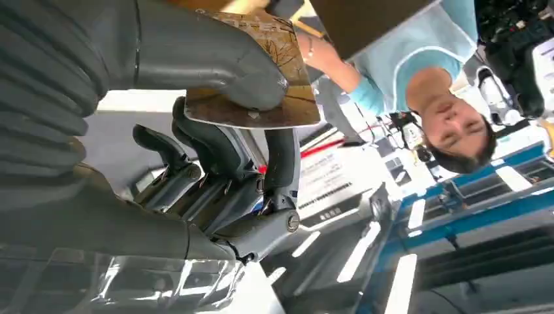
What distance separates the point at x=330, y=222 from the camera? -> 757 centimeters
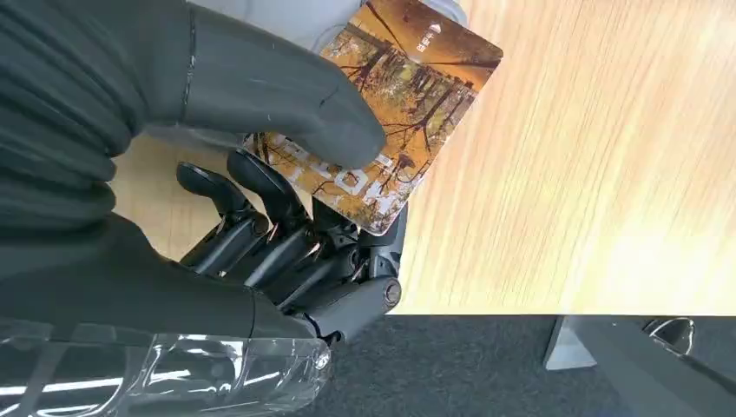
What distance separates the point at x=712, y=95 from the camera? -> 28 centimeters
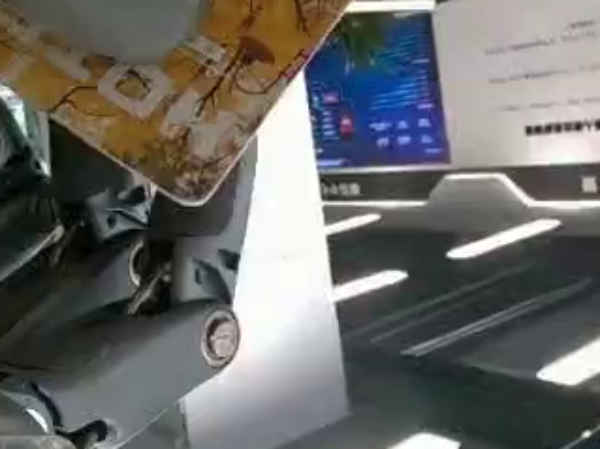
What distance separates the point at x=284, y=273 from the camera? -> 386 centimeters
